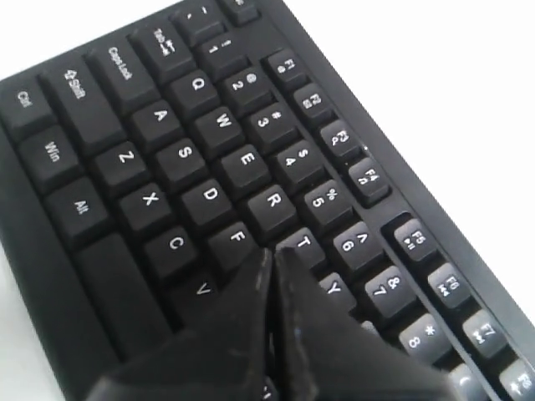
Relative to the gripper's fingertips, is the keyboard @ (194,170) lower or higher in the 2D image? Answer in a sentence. In the 2D image, the keyboard @ (194,170) appears higher than the gripper's fingertips.
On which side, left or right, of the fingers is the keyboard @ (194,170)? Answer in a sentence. In the photo, the keyboard @ (194,170) is found to the left of the gripper.
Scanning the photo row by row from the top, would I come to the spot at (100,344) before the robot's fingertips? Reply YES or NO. NO.
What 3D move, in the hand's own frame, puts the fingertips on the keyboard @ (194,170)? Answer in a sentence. In the end effector's own frame, reaching the keyboard @ (194,170) takes a move of 2.8 cm to the left, 2.5 cm up and 4.4 cm forward.
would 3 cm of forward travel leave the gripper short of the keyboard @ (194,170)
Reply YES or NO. YES
